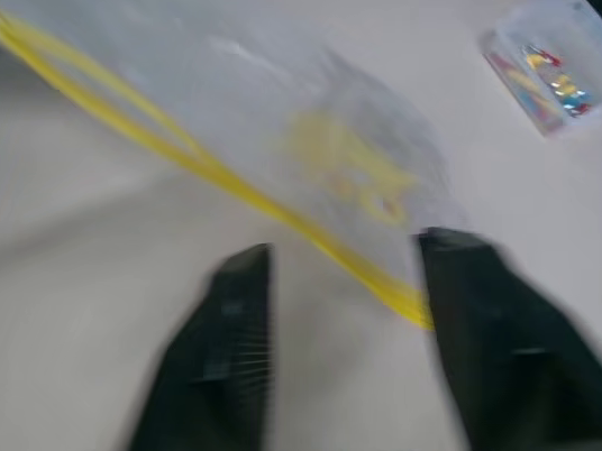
Query: Tell me the distance between the surface at (576, 112) and the surface at (539, 85). Measure in centimetres. Reply in plain English.
Result: That's roughly 3.6 cm.
Query: Tell me the distance between the surface at (149, 206) and the surface at (553, 313). Measure in centimetres. Reply in plain English.
Result: That's roughly 15.6 cm.
Query: Tell me the distance between the surface at (66, 223) and the surface at (591, 46). Measure in centimetres. Reply in plain English.
Result: That's roughly 42.5 cm.
Query: Let me know the depth of the surface at (225, 371). Measure in centimetres. Reply in plain English.
Result: It's about 6.4 cm away.
Query: please estimate depth for the surface at (539, 85)
Measure in centimetres. Reply in plain English.
Result: Its depth is about 33.4 cm.
Query: Does the surface at (553, 313) lie beyond 14 cm of the camera?
Result: No.
Query: What's farther from the viewpoint: the surface at (576, 112) or the surface at (66, 223)? Reply in plain English.
Result: It's the surface at (576, 112).
Query: For this image, is the camera closer to the surface at (591, 46) or not, when compared with the surface at (149, 206)?
Result: No.
